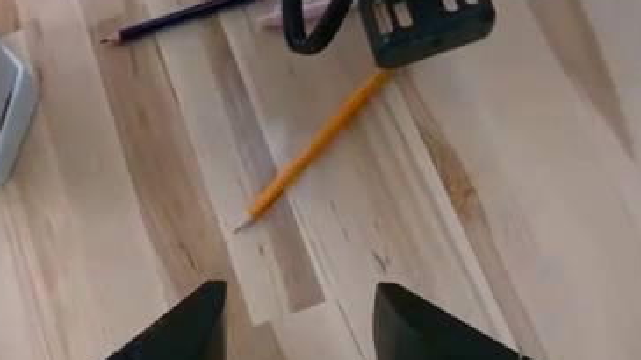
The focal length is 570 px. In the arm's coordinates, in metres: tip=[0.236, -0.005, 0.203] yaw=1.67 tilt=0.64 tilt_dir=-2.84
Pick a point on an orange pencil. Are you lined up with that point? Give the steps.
Orange pencil: pixel (366, 92)
Where the gripper would land if it went straight down: (337, 351)
Gap right in the picture: about 0.025 m
Gap up in the picture: about 0.157 m
Picture right, in the arm's axes = (cos(yaw), sin(yaw)) = (cos(1.67), sin(1.67)) = (-0.099, 0.995)
Picture up, in the arm's axes = (-sin(yaw), cos(yaw)) = (-0.995, -0.099)
Move = gap right * picture right + gap up * picture up = 0.025 * (-0.099, 0.995) + 0.157 * (-0.995, -0.099) = (-0.159, 0.009) m
New position = tip + move = (0.236, -0.005) + (-0.159, 0.009) = (0.077, 0.004) m
Length of the move = sqrt((-0.159)^2 + 0.009^2) = 0.159 m
Lined up (within 0.02 m)? 0.159 >= 0.02, so no
